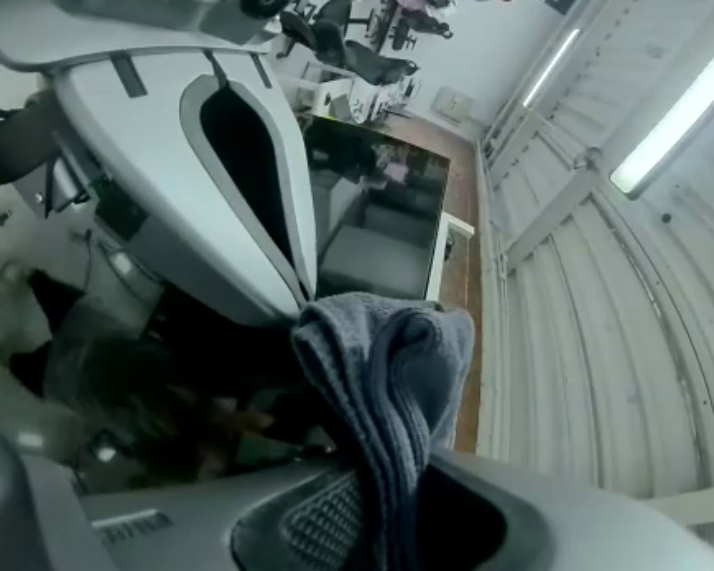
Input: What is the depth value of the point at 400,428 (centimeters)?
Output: Somewhere near 8cm.
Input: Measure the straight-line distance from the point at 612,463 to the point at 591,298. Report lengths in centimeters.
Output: Estimated: 93cm.
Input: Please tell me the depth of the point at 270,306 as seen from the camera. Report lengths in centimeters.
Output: About 8cm.
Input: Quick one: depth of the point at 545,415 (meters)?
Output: The camera is 1.04m from the point at 545,415.
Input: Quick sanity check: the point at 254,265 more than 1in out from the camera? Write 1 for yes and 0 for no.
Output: 1
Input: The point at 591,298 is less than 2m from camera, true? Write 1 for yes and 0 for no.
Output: 1
